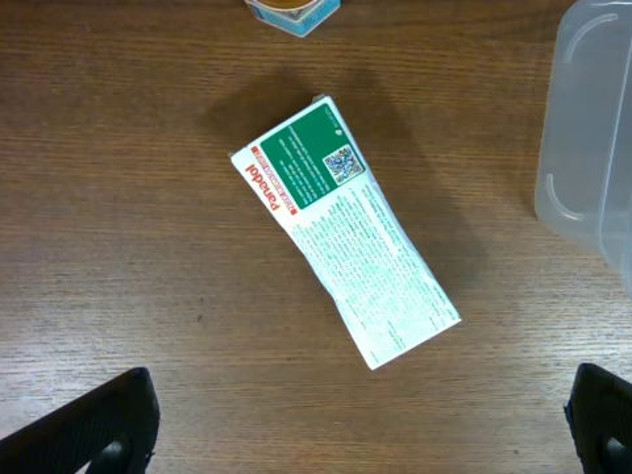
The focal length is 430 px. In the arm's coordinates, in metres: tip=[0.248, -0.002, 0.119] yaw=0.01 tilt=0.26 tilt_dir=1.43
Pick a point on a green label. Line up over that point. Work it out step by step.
Green label: pixel (311, 153)
Where the gripper would land: (356, 268)
Gap right in the picture ≈ -0.019 m
Gap up in the picture ≈ 0.051 m
Picture right, in the arm's axes = (cos(yaw), sin(yaw)) = (cos(0.01), sin(0.01)) = (1.000, 0.010)
Picture up, in the arm's axes = (-sin(yaw), cos(yaw)) = (-0.010, 1.000)
Move = gap right × picture right + gap up × picture up = -0.019 × (1.000, 0.010) + 0.051 × (-0.010, 1.000) = (-0.020, 0.051) m
Goal = tip + move = (0.248, -0.002) + (-0.020, 0.051) = (0.228, 0.049) m
Distance to move = √((-0.020)² + 0.051²) = 0.055 m
Already lined up (within 0.02 m)? 0.055 ≥ 0.02, so no
